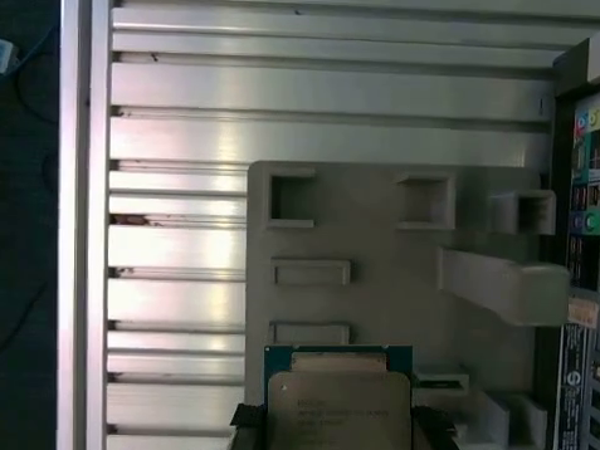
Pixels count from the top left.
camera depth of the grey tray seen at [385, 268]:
14 in.
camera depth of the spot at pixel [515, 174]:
14 in.
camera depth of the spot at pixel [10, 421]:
47 in.
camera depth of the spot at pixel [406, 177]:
13 in.
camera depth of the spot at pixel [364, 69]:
15 in.
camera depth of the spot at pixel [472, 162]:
15 in.
